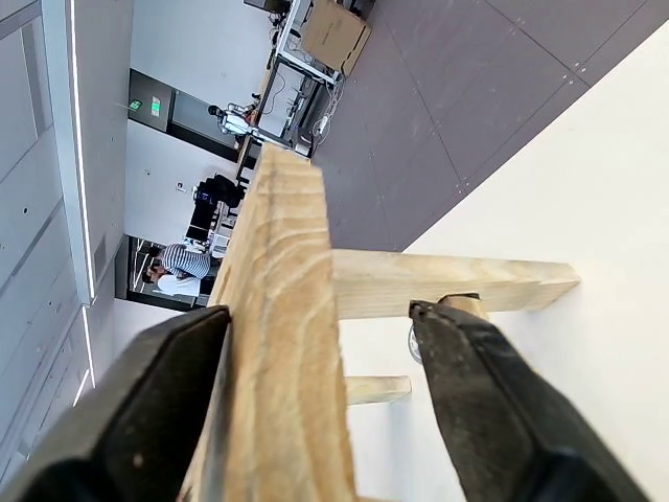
What's the depth of the surface at (x=397, y=392) in this frame? Tell me briefly.
The camera is 33.8 centimetres from the surface at (x=397, y=392).

Which one is more distant from the lens: the surface at (x=342, y=438) or the surface at (x=626, y=347)? Tell me briefly.
My answer is the surface at (x=626, y=347).

From where this photo was taken, how far away is the surface at (x=602, y=89)? Tell me briefly.
It's 23.2 centimetres away.

